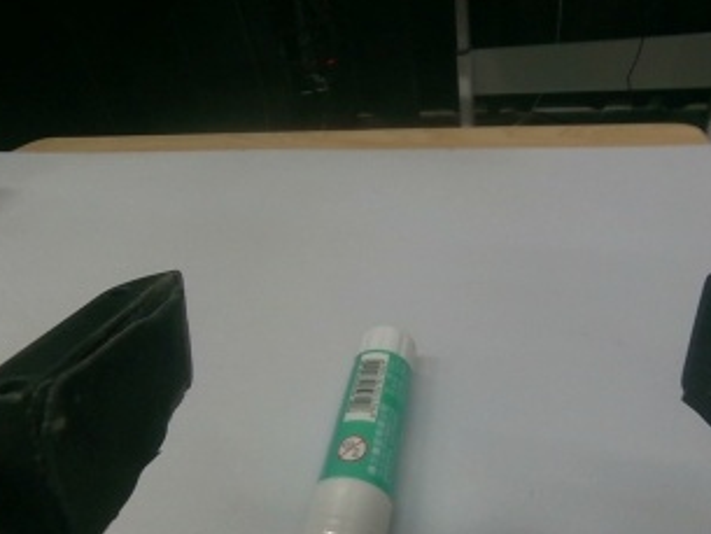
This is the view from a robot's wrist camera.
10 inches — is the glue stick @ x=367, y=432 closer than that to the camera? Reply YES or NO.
YES.
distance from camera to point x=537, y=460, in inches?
~7.0 inches.
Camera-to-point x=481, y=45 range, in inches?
~63.0 inches.
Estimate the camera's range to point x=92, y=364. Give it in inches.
~2.6 inches.
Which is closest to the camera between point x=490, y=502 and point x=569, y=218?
Point x=490, y=502.
